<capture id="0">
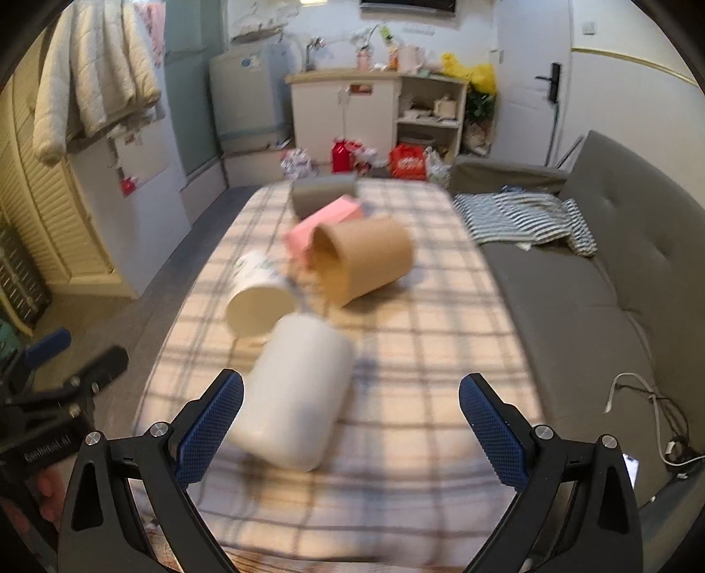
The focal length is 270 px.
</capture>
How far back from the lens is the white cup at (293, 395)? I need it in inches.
6.2 in
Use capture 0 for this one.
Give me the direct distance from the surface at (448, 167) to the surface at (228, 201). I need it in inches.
62.0 in
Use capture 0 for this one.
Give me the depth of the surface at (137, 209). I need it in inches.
36.3 in
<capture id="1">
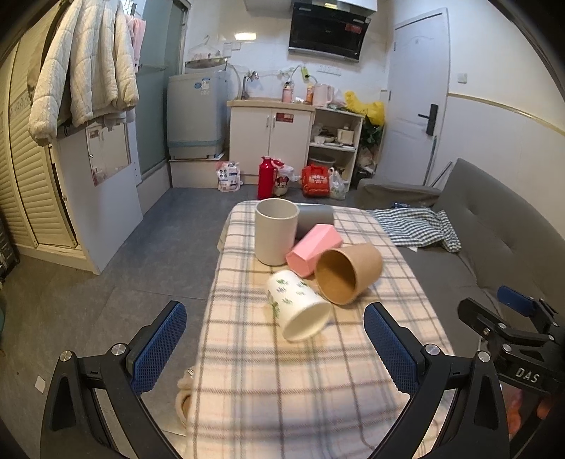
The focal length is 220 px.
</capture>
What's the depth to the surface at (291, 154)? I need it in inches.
71.1 in
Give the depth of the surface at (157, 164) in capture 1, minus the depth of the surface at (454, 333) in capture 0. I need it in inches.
51.3 in
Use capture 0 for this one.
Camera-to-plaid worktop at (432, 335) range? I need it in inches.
10.4 in
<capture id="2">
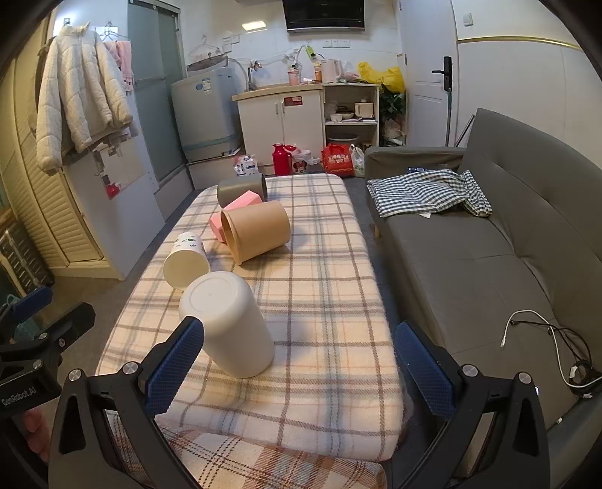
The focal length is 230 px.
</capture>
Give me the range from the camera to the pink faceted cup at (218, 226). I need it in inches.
14.5 in
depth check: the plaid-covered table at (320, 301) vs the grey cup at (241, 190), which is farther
the grey cup
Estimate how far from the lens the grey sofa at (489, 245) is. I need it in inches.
24.0 in
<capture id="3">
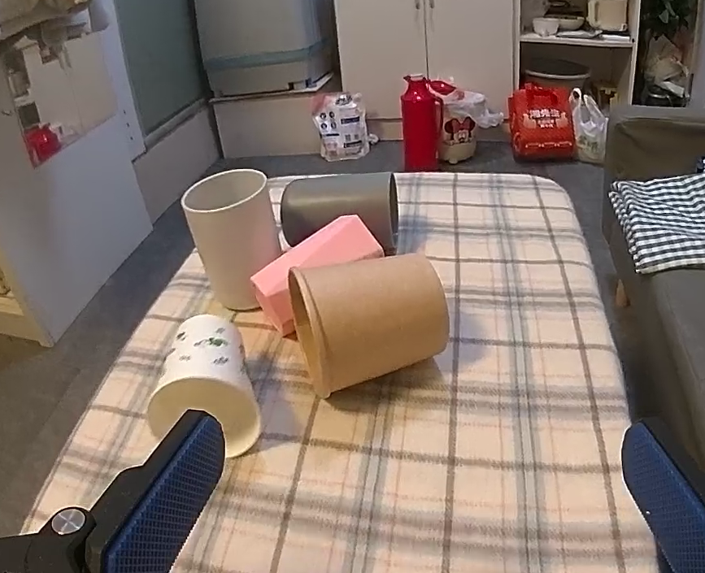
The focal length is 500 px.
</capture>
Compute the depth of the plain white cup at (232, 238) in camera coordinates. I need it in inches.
14.8 in
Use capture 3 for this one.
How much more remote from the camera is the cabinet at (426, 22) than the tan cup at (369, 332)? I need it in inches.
54.2 in
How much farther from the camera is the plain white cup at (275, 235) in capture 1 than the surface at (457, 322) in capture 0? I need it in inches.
2.6 in
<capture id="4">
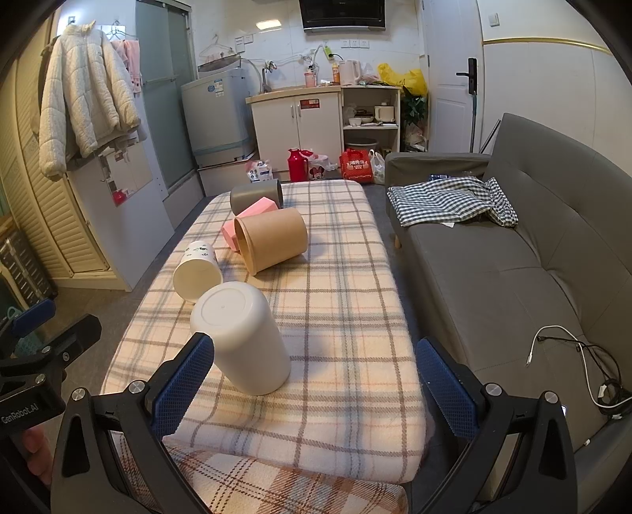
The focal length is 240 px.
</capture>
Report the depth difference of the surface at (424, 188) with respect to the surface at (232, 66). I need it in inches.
-23.5 in
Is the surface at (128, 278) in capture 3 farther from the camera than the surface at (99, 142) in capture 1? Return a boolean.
true
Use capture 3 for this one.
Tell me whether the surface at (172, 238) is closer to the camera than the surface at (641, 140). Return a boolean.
false
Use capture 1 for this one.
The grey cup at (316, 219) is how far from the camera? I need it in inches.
16.6 in
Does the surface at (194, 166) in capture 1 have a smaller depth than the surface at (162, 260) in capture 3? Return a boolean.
false
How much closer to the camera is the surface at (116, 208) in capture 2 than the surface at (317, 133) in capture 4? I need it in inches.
26.9 in
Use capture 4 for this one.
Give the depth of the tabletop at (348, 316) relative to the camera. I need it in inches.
11.1 in
